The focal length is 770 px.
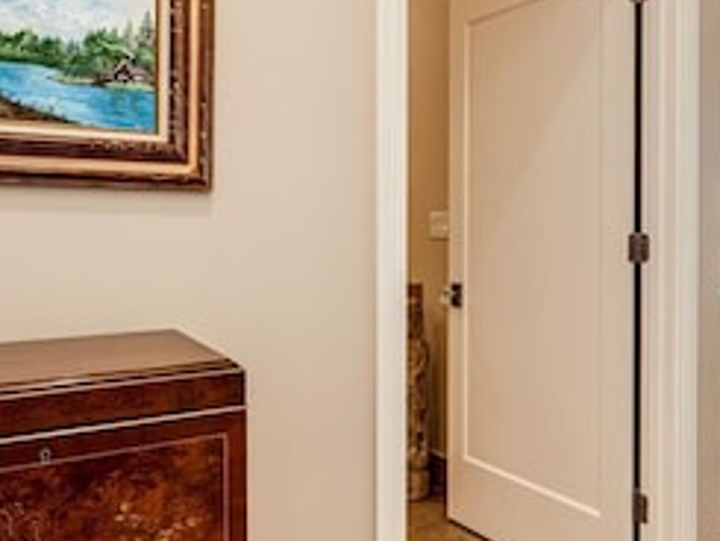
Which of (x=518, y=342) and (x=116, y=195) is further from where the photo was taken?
(x=518, y=342)

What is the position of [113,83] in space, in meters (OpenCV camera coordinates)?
(-0.42, -0.33, 1.37)

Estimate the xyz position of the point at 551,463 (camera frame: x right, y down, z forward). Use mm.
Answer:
(657, 642, 2547)

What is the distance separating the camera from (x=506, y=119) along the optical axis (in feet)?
8.85

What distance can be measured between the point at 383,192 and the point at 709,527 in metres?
1.47

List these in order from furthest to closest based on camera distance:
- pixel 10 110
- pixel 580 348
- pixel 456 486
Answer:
pixel 456 486 → pixel 580 348 → pixel 10 110

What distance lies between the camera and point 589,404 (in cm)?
238

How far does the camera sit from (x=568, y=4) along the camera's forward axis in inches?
94.0

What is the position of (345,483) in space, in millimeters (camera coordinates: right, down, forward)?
(-18, 439, 1630)

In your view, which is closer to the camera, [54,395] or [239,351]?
[54,395]

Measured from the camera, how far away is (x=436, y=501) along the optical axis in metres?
3.34

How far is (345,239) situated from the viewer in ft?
5.26

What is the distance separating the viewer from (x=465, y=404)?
299 cm

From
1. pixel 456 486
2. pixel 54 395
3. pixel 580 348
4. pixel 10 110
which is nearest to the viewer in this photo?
pixel 54 395

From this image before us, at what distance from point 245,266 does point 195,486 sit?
1.68 ft

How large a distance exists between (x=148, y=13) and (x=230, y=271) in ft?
1.60

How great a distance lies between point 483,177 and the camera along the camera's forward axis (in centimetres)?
283

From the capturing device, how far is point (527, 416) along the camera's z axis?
104 inches

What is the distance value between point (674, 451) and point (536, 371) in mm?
588

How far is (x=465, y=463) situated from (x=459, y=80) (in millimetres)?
1495

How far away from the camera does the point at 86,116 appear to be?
4.45ft

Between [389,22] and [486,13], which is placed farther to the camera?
[486,13]

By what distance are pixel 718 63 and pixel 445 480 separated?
2072mm
